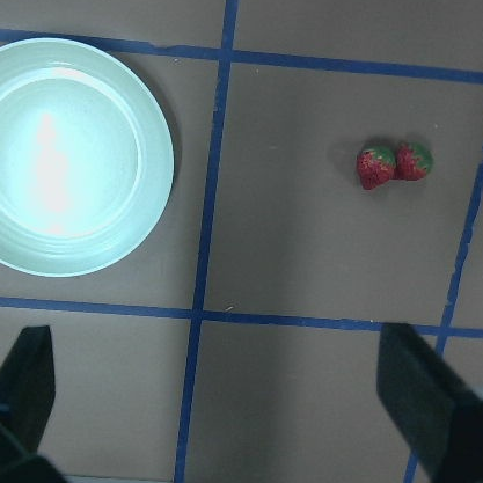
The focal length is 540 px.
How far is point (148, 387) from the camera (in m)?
0.528
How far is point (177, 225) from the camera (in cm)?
48.6
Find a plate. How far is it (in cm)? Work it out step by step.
Position in the image: (52, 153)
Opposite edges: (52, 38), (52, 276)
Span in pixels = 276 - 38 = 238 px
Physical span ≈ 19.8 cm
Depth = focal length * physical span / span in pixels = 540 * 19.8 / 238 = 44.9 cm
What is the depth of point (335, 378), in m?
0.530
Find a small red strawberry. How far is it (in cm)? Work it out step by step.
Position in the image: (377, 160)
Opposite edges: (370, 147), (382, 183)
Span in pixels = sqrt((382 - 370)^2 + (183 - 147)^2) = 38 px
Physical span ≈ 3.2 cm
Depth = focal length * physical span / span in pixels = 540 * 3.2 / 38 = 45.5 cm
